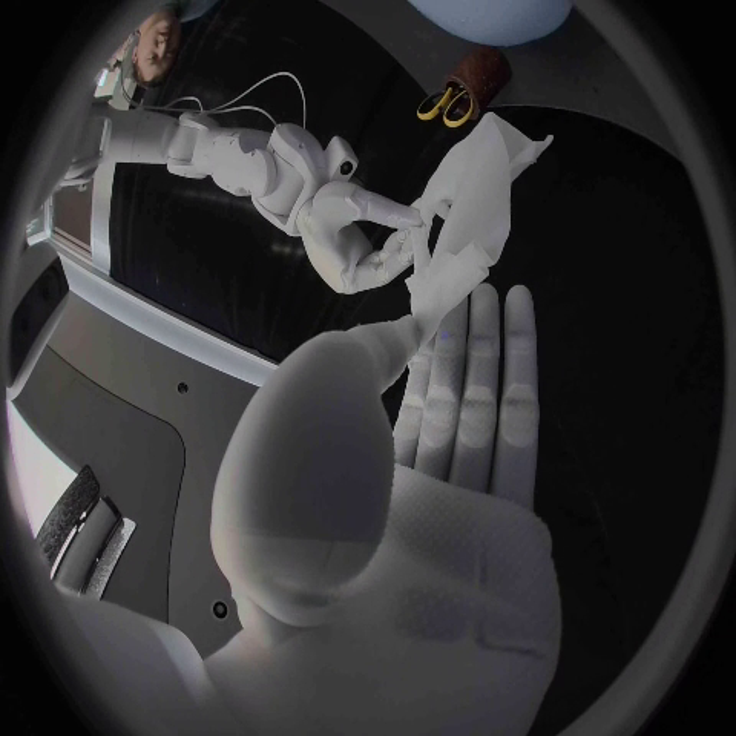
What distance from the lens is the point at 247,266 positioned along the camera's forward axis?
1.100 meters

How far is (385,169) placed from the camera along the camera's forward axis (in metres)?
0.924

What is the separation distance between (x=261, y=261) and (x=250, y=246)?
10.3cm

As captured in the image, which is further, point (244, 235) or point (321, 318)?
point (321, 318)

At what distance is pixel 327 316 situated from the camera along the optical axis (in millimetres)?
1407

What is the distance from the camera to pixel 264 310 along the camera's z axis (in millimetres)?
1311

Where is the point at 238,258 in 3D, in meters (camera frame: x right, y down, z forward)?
(-0.804, -0.547, 1.056)

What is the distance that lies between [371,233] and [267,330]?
91.1 centimetres

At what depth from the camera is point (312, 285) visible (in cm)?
127.1

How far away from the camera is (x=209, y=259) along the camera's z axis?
100.2 cm

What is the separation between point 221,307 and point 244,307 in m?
0.180

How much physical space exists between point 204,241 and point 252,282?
380mm

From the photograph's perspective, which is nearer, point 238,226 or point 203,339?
point 238,226

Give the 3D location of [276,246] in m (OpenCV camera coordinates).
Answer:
(-0.550, -0.586, 1.077)

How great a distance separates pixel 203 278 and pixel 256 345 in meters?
0.575

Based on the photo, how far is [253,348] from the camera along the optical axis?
1484mm

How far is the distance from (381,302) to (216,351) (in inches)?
47.46

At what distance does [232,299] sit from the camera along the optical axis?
1204 millimetres

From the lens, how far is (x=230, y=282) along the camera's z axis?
1.131 m

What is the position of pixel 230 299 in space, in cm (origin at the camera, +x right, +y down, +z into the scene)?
(-94.7, -38.2, 120.2)

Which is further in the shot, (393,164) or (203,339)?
(203,339)
